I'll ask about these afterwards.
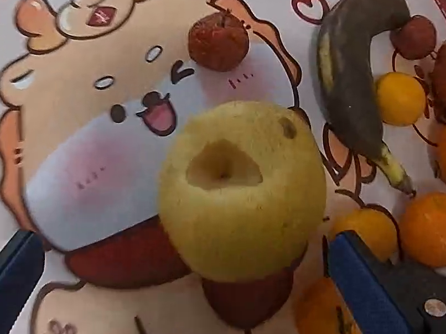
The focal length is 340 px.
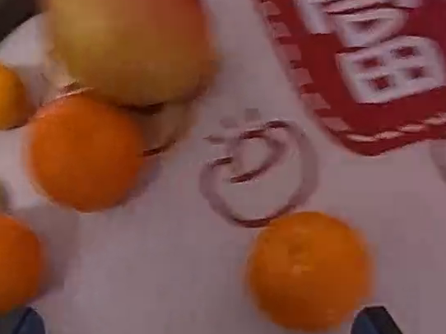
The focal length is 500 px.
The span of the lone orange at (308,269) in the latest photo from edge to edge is 4 centimetres.
